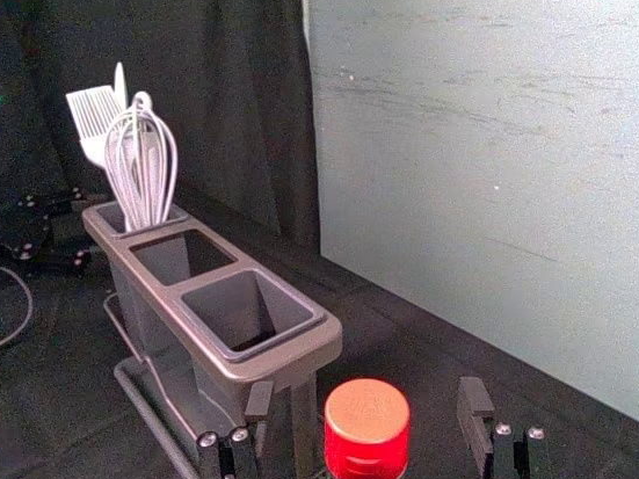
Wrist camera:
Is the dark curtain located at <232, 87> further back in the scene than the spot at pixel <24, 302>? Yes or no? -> Yes
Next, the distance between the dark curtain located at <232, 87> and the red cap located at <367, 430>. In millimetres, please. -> About 882 millimeters
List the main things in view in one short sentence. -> There is a grey utensil holder with a whisk and other white utensils, a red cylindrical object, gripper fingers, a dark curtain and a pale panel.
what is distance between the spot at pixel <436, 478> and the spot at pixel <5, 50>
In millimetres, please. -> About 835 millimeters
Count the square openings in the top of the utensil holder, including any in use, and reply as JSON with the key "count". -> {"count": 3}
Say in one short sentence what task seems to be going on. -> The gripper seems to be about to grasp the red cylindrical object between its fingers, perhaps to move it.
